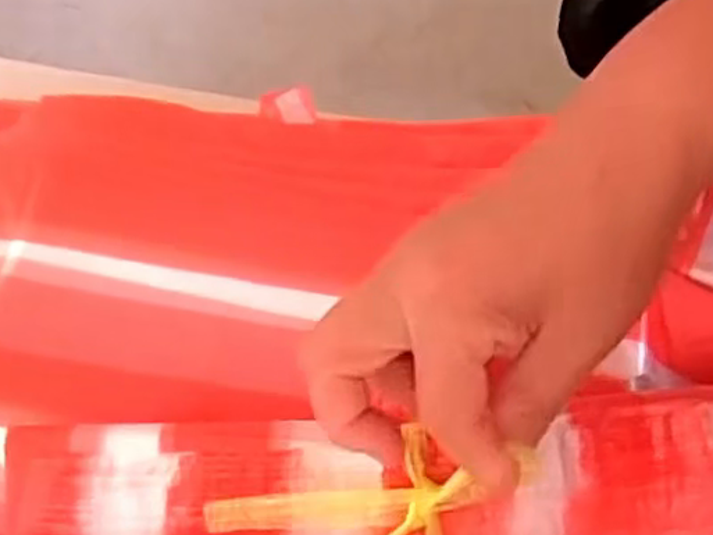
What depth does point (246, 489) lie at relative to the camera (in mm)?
330

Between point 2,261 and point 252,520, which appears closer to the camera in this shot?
point 252,520

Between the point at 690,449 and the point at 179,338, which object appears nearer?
the point at 690,449

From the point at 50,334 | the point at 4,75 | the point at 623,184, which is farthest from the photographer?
the point at 4,75

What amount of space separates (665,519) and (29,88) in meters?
0.380

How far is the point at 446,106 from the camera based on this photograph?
954 millimetres

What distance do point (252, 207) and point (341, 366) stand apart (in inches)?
4.75

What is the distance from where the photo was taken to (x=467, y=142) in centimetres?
41.3

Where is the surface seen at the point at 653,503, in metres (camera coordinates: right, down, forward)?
(0.105, 0.083, 0.313)

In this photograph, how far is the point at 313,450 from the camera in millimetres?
335

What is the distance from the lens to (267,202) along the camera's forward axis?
40.2 centimetres

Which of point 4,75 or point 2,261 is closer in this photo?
point 2,261

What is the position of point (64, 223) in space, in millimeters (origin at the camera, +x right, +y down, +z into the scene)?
(-118, -17, 398)

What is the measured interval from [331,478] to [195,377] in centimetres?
8.4

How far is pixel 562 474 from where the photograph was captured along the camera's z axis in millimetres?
325

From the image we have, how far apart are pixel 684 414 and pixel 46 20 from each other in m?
0.880

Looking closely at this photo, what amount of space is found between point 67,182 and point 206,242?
6.2 centimetres

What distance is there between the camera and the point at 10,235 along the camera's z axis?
396 mm

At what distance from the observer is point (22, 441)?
35.7cm

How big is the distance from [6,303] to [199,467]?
0.113 metres

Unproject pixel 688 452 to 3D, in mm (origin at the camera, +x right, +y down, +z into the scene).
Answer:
(121, 67, 322)

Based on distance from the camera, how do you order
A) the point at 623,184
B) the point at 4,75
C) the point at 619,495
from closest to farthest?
the point at 623,184, the point at 619,495, the point at 4,75

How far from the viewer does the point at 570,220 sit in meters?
0.287
